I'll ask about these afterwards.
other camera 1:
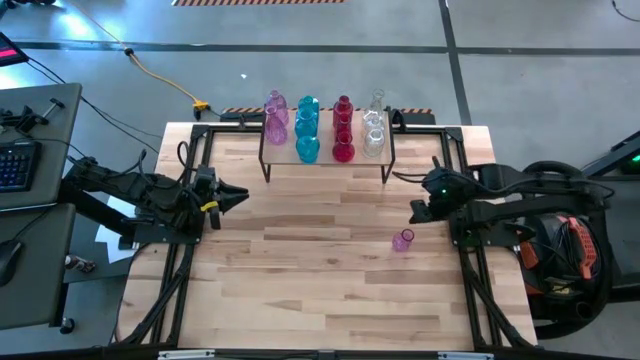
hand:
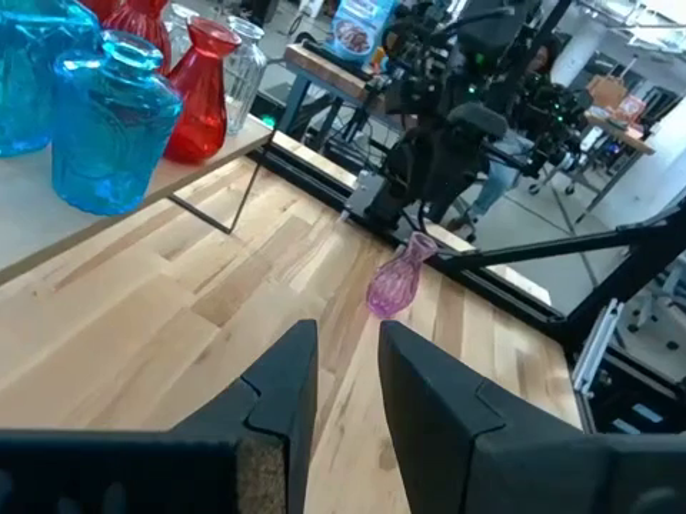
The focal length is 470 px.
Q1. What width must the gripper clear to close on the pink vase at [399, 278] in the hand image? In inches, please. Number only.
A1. 1.9

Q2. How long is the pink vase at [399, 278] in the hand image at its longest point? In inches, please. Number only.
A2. 4.8

